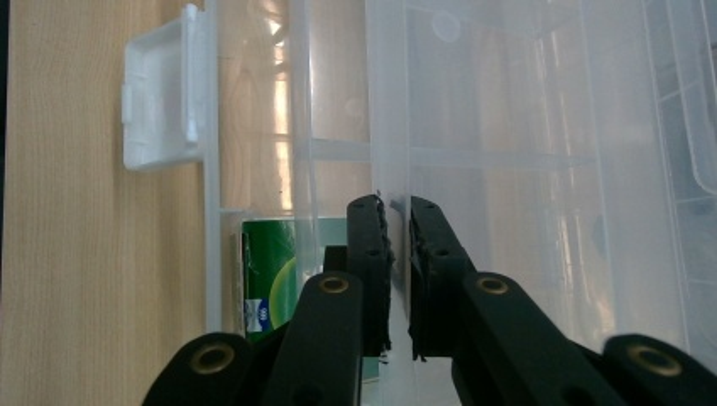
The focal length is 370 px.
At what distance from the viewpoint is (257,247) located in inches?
6.97

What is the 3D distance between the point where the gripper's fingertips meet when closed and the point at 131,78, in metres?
0.160

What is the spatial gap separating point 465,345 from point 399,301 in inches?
0.86

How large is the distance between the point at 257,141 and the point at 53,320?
16.0 centimetres

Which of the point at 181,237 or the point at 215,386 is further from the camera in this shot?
the point at 181,237

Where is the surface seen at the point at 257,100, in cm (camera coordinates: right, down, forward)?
(-7.3, -7.4, 26.8)

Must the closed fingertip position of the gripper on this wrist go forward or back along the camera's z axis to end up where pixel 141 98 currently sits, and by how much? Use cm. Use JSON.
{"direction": "forward", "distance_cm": 7.4}

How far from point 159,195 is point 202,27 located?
117 millimetres

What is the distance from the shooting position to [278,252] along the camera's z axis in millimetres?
179

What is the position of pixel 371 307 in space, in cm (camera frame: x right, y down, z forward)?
(0.3, 2.2, 7.7)

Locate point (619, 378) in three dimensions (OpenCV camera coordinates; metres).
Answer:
(0.039, 0.026, 0.054)

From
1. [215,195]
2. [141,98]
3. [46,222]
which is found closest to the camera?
[215,195]

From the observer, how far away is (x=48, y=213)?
0.210 m

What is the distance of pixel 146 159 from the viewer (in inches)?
7.00

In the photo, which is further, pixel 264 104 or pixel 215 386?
pixel 264 104

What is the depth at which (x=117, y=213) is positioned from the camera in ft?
0.733

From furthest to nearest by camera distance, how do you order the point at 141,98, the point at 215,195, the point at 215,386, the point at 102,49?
the point at 102,49, the point at 141,98, the point at 215,195, the point at 215,386

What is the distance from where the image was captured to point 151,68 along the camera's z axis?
0.611 feet

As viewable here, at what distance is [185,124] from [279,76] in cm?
13.8

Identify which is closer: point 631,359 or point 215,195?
point 631,359

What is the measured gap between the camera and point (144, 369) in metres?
0.220

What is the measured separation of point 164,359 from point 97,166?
125 millimetres

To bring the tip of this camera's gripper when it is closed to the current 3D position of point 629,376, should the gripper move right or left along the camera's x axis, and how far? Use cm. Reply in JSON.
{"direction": "right", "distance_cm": 3.1}

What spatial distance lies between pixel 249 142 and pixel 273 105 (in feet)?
0.113

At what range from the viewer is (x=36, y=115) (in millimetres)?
213

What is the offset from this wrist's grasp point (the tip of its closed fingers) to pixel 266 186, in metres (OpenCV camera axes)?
(-0.074, -0.018, 0.150)

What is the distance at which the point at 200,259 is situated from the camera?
240mm
